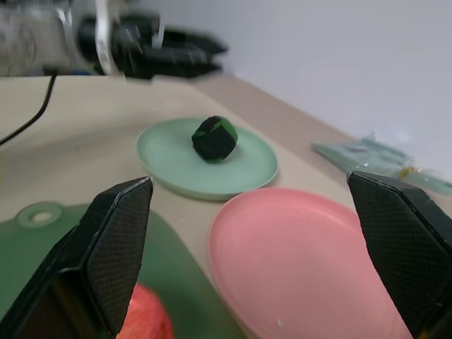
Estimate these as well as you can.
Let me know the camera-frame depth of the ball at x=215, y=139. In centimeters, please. 37.5 cm
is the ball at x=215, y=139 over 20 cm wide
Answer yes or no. no
